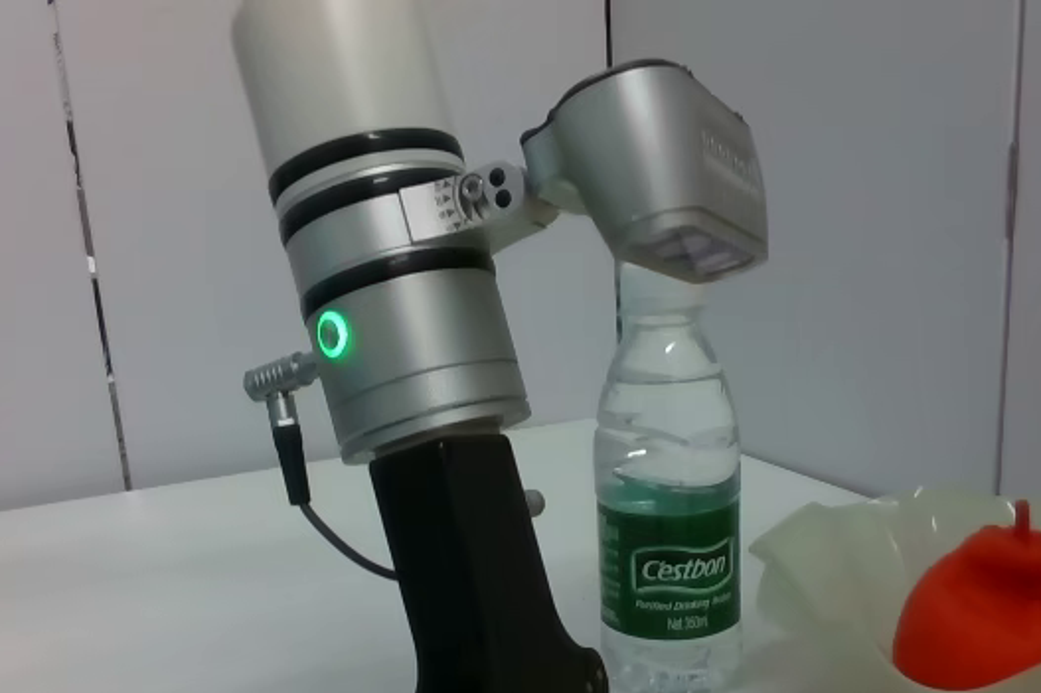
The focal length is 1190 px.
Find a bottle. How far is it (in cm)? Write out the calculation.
Location: (668, 453)
Edge pixels: (597, 481), (737, 481)
Span in pixels = 737 − 597 = 140 px
Actual span ≈ 5.5 cm
Depth = focal length × actual span ÷ span in pixels = 1190 × 5.5 ÷ 140 = 46.8 cm
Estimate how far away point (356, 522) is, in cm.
75.8
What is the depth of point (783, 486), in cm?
78.0
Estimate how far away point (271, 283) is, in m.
0.87
